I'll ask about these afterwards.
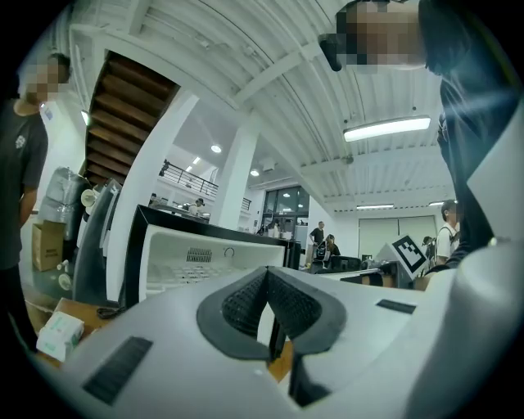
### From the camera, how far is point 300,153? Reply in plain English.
Around 2.35m.

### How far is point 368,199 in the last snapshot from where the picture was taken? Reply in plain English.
Depth: 3.32m.

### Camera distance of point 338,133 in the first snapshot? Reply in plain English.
I'd say 1.65m.

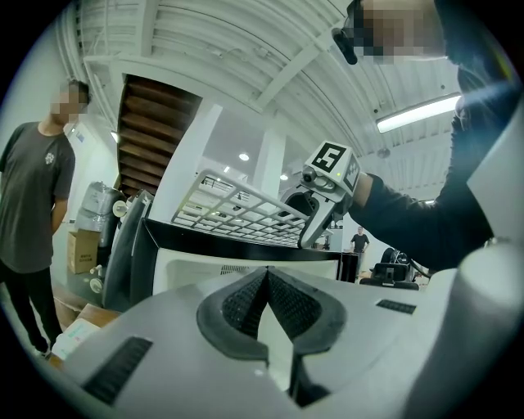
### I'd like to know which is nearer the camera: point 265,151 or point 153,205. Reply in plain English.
It's point 153,205.

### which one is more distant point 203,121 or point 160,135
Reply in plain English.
Point 160,135 is the farther one.

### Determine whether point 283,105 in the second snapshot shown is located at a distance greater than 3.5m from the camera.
No

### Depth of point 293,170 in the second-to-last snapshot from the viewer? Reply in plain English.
Point 293,170 in the second-to-last snapshot sits about 2.52m away.

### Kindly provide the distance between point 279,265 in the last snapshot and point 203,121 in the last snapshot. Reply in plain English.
It's about 1.59m.

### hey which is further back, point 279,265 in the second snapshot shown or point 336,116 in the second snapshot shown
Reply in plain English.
Point 336,116 in the second snapshot shown, I'd say.

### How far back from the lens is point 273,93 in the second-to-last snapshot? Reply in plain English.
Estimated at 1.26m.

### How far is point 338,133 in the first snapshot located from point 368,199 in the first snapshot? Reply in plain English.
2.89m

